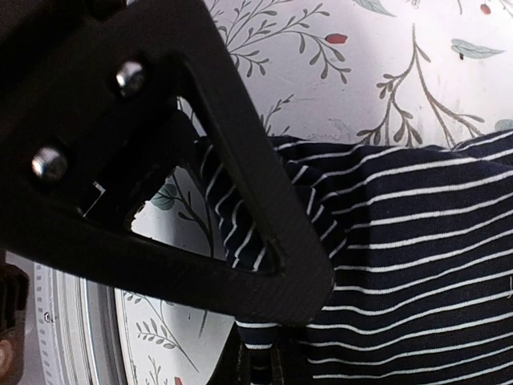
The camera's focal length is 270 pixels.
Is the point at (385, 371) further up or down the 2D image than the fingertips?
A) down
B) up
A

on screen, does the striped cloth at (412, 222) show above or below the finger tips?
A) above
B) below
A

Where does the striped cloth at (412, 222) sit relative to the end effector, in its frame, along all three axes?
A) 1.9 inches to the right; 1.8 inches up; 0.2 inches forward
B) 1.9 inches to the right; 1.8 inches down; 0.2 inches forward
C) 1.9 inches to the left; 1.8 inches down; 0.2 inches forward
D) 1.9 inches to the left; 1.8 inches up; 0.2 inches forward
A

